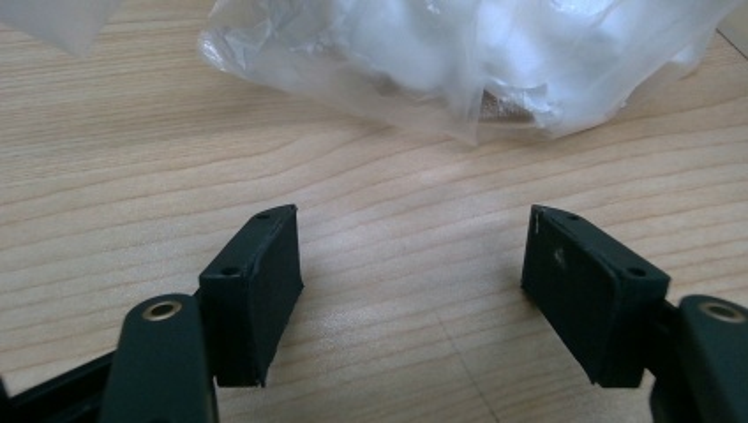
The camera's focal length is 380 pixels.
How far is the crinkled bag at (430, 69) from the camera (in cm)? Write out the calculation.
True size: about 14.8 cm
Opposite edges: (221, 69), (690, 69)
Size in the image = 690 - 221 = 469 px
Depth = focal length * true size / size in the image = 380 * 14.8 / 469 = 12.0 cm
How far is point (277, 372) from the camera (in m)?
0.096
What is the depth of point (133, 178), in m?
0.125
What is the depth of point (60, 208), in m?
0.119
